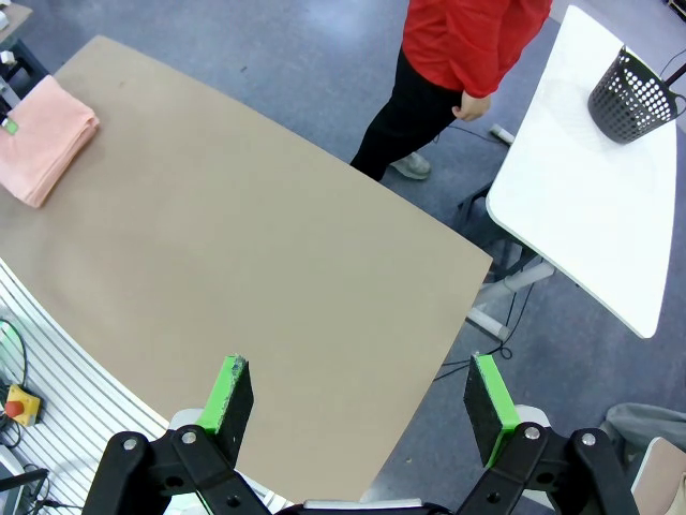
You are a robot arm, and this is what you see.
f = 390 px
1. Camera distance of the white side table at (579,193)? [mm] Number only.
852
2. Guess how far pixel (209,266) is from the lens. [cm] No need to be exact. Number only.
68
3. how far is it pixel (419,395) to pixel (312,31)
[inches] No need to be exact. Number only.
83
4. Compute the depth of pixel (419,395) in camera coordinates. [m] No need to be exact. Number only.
0.67
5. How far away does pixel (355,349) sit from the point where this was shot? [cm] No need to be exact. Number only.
68
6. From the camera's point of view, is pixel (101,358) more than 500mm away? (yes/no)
Yes
